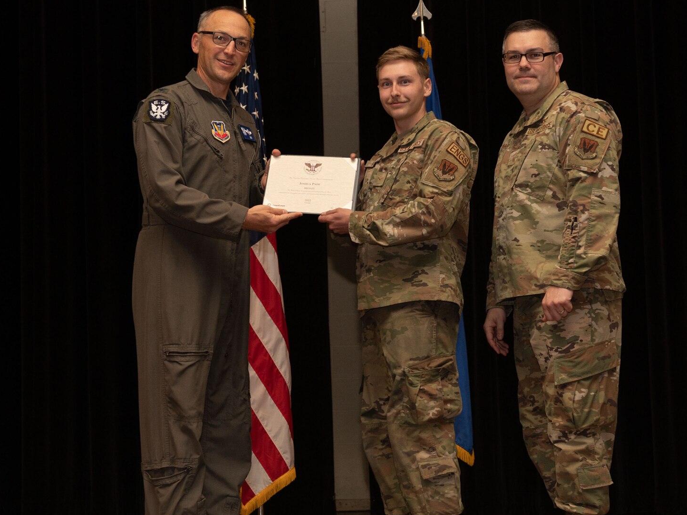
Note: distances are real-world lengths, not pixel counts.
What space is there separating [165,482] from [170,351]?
0.42m

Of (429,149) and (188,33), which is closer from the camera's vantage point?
(429,149)

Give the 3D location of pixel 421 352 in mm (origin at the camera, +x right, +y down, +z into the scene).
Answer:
(253, 307, 2572)

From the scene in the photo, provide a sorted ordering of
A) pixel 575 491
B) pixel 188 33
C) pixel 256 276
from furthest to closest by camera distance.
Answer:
pixel 188 33 → pixel 256 276 → pixel 575 491

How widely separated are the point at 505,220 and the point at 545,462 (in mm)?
836

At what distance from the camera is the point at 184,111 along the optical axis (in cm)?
276

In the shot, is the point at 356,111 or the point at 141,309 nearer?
the point at 141,309

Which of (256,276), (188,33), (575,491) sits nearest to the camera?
(575,491)

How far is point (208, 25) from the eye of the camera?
2.87 m

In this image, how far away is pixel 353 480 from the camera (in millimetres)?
4785

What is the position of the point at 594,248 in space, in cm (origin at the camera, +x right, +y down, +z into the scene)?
(79, -3, 252)

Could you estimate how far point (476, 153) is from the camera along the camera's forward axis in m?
2.82

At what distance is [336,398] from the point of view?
484 cm

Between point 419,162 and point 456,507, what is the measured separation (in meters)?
1.13

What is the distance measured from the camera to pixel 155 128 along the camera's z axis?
2.68m

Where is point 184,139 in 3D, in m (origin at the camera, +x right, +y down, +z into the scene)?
(-0.54, -0.40, 2.74)

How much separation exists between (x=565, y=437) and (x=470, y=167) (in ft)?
3.10

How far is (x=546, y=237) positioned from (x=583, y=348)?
387 mm

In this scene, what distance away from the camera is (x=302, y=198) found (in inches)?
108

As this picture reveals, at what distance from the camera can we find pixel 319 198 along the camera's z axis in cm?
275

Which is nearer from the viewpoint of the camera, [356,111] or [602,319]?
[602,319]

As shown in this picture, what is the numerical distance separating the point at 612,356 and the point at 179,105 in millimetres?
1666

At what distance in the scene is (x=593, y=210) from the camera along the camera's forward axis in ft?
8.38
